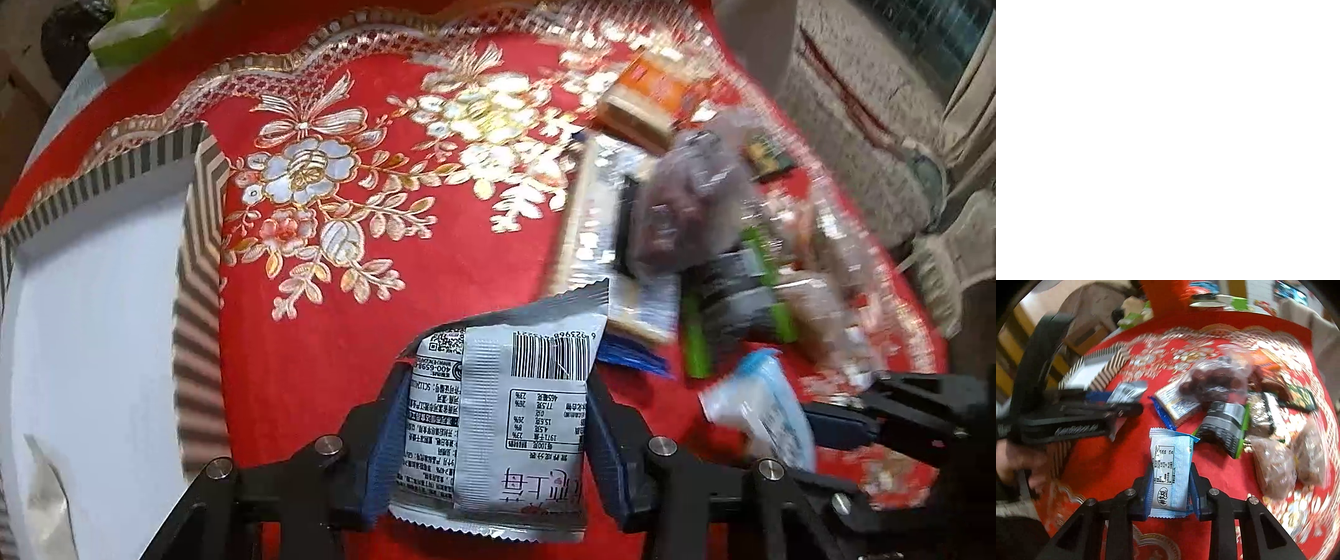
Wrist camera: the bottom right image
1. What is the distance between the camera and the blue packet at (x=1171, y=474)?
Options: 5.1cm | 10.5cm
10.5cm
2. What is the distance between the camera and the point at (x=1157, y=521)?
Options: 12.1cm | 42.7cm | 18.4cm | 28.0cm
12.1cm
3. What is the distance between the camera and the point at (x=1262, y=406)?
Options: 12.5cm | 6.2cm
12.5cm
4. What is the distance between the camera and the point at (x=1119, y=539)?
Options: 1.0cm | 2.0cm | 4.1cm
4.1cm
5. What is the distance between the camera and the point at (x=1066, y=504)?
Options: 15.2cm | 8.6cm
15.2cm
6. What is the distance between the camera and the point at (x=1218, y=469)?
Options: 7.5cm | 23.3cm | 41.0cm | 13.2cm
13.2cm
